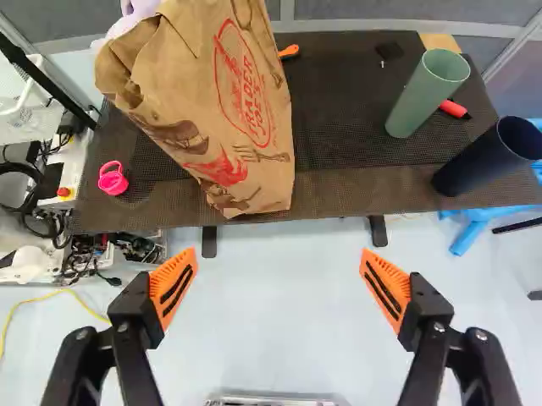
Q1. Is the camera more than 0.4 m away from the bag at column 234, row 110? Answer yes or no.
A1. No.

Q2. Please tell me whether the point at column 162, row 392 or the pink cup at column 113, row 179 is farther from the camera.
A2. point at column 162, row 392

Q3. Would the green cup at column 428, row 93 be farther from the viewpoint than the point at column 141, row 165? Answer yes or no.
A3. No.

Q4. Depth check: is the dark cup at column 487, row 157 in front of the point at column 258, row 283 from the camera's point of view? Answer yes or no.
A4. Yes.

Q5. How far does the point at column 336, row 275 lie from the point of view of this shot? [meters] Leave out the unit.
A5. 1.036

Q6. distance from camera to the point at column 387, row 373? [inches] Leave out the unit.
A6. 35.3

